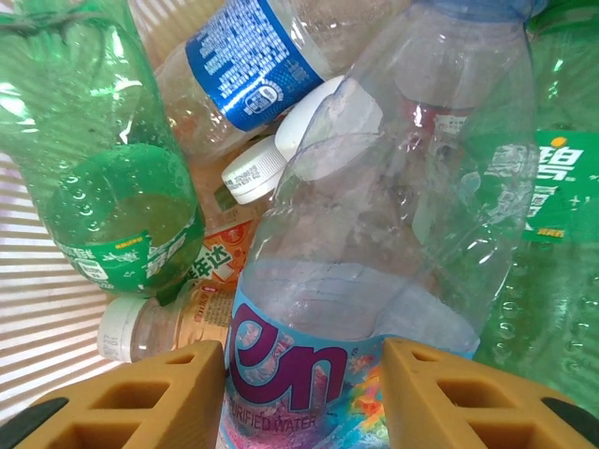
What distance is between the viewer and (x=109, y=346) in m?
0.167

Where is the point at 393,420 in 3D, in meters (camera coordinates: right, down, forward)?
(0.021, 0.045, 0.083)

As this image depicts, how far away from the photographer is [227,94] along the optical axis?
15.2 cm

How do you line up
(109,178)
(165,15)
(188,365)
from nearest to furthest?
(188,365), (109,178), (165,15)

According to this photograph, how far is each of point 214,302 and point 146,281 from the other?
31mm

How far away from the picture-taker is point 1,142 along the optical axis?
0.115 meters

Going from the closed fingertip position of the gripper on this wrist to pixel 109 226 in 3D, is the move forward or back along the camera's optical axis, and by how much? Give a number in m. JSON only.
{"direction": "forward", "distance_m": 0.043}

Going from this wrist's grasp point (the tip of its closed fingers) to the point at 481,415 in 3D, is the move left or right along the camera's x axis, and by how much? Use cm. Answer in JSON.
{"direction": "right", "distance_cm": 2.9}

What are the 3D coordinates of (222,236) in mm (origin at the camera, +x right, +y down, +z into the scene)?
(-45, 7, 213)

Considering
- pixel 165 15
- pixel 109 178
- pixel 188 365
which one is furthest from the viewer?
pixel 165 15

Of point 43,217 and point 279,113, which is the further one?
point 279,113

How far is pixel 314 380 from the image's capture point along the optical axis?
81mm

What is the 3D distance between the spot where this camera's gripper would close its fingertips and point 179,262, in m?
0.098

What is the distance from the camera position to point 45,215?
13.5 centimetres

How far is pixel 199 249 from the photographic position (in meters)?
0.187

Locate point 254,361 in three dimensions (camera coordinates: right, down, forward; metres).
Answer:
(-0.010, 0.031, 0.083)

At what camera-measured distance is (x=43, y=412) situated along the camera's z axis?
0.060 meters

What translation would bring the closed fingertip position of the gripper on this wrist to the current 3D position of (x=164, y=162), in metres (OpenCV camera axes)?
(-0.053, -0.058, 0.048)

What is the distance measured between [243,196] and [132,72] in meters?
0.077

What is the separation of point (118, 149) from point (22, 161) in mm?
30

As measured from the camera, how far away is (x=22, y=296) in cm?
16.3

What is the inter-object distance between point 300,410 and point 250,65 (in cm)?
12.5

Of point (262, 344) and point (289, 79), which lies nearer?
point (262, 344)

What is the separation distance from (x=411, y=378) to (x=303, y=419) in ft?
0.096

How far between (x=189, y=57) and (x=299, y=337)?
0.429ft

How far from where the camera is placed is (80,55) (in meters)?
0.111

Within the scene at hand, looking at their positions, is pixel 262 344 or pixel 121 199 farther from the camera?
pixel 121 199
